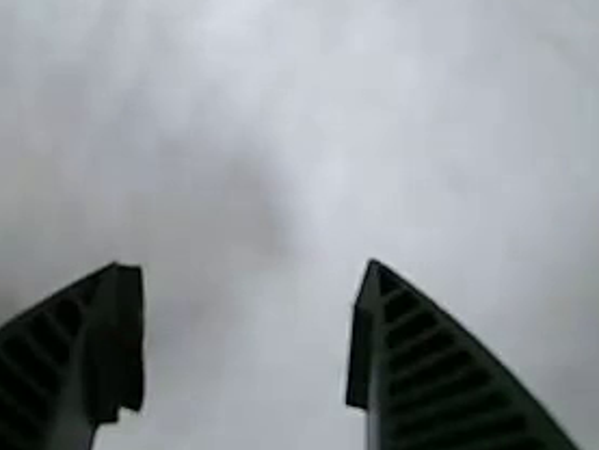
Depth check: is the surface at column 44, row 308 in front of the surface at column 308, row 204 from the camera's point of view? Return a boolean. true
distance camera the surface at column 228, row 63
Answer in mm. 143 mm
I want to know how far the surface at column 522, row 342 is from the surface at column 44, row 308. Answer in mm. 71 mm
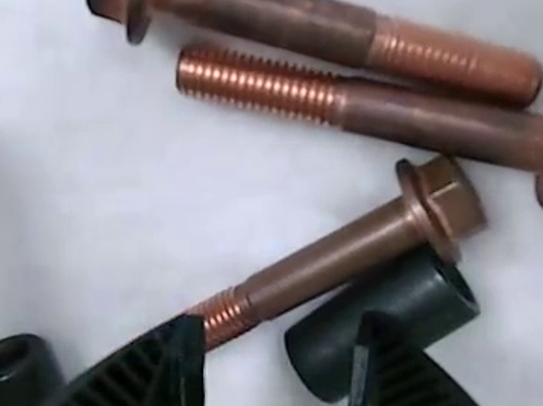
Depth check: is the surface at column 423, row 226 in front of the surface at column 137, row 396 from the camera's point of view? Return a boolean. false
distance camera the surface at column 88, row 105
Answer in mm. 138 mm
I want to know how far the surface at column 88, row 105 is from the surface at column 46, row 78. Answer in mm. 10 mm
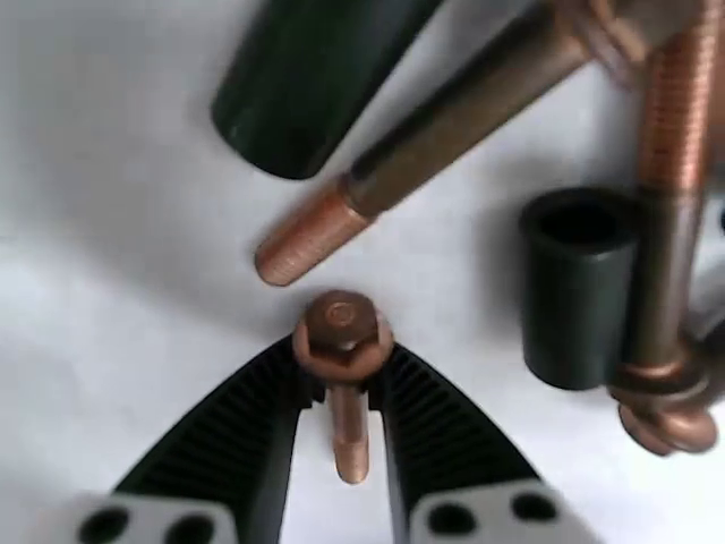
Depth check: is the surface at column 517, row 468 in front of the surface at column 92, row 422 from the camera's point of view? Return a boolean. true
distance camera the surface at column 209, row 399
Answer in mm. 105 mm
I want to know how far the surface at column 325, row 238 is from the surface at column 7, row 202. Answer in mm. 71 mm
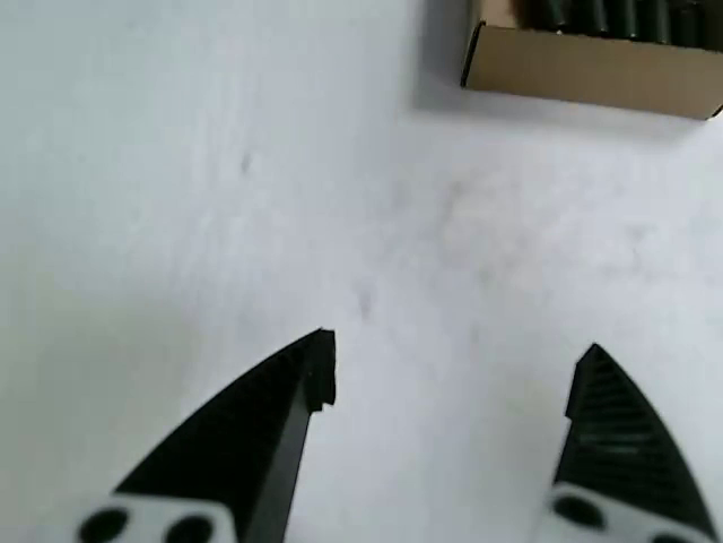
Depth check: is the surface at column 676, row 361 in front of the surface at column 330, row 149 from the camera's point of view? Return a boolean. true
distance camera the surface at column 123, row 391
Answer in mm. 242 mm
I want to know how far the surface at column 438, row 296 is from the surface at column 676, row 361. Answer in mm. 118 mm
